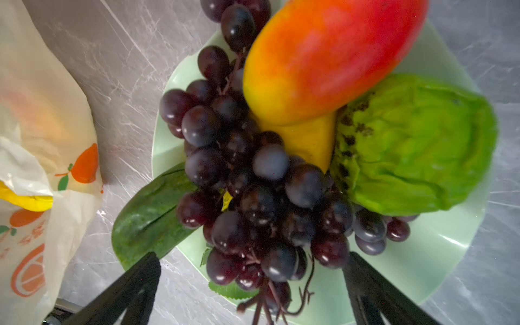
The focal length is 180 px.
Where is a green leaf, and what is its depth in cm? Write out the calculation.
Pixel: (149, 229)
Edges: (137, 193), (175, 245)
Size in the image = √((175 - 137)² + (245 - 193)²) = 64 px
True size ≈ 4.0 cm
Distance = focal length × true size / size in the image = 180 × 4.0 / 64 = 11.2 cm
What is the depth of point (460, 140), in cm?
7.0
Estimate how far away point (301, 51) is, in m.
0.062
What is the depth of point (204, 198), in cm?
9.8
